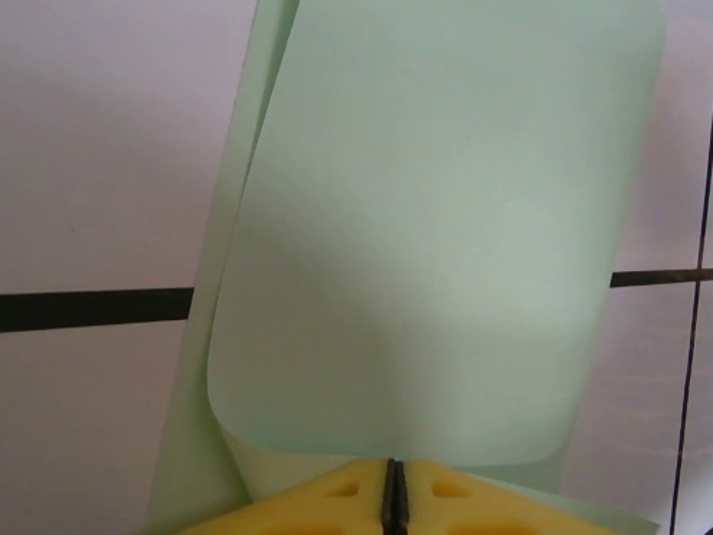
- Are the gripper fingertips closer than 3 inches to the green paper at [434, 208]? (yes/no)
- Yes
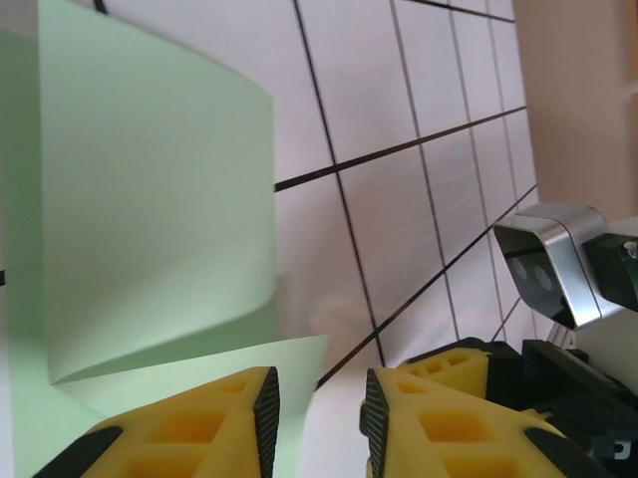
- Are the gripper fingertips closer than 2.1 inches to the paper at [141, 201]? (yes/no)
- No
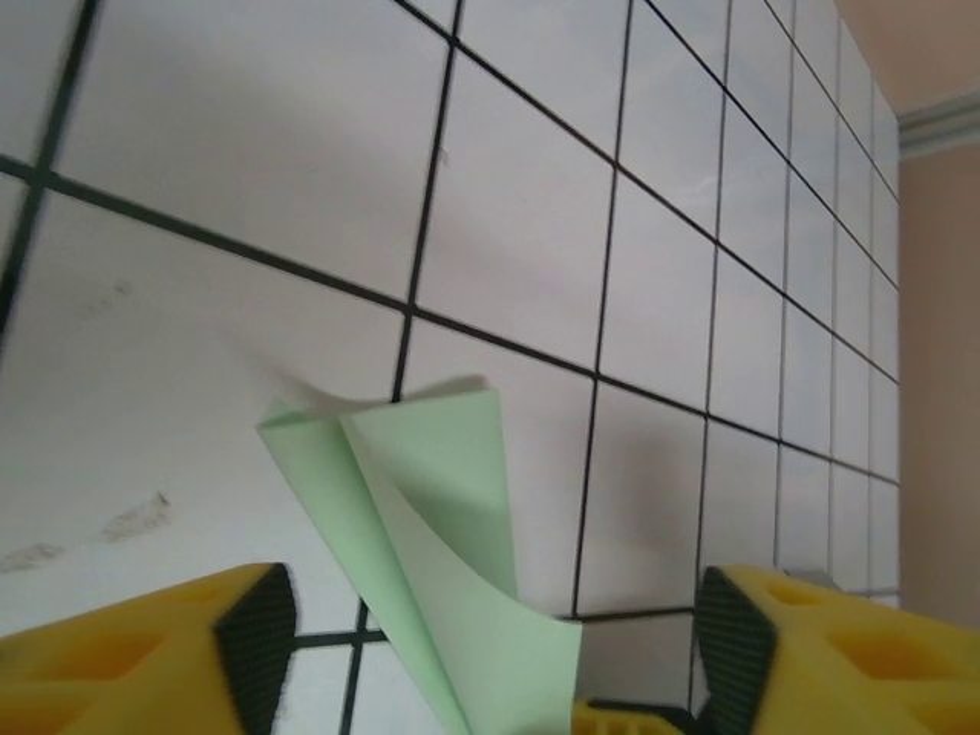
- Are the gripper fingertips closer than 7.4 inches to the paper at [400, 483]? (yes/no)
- Yes
